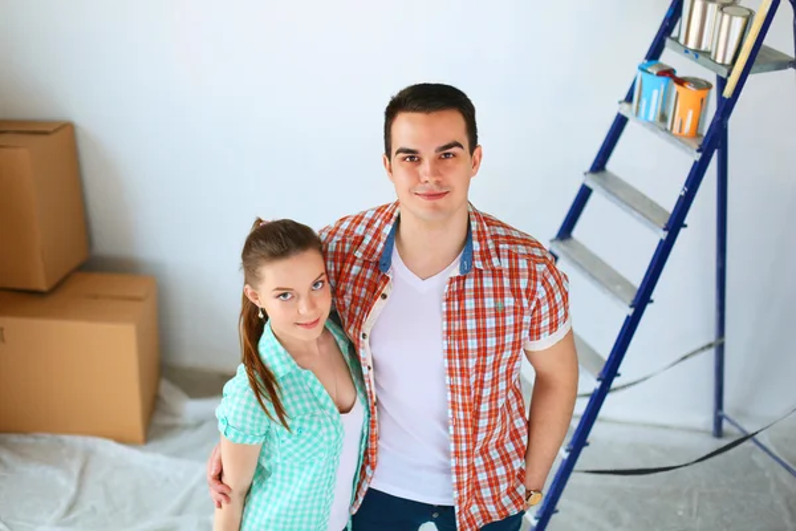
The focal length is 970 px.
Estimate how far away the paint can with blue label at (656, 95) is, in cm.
231.2
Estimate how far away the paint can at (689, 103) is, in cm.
223.8
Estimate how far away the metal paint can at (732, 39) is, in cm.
214.1
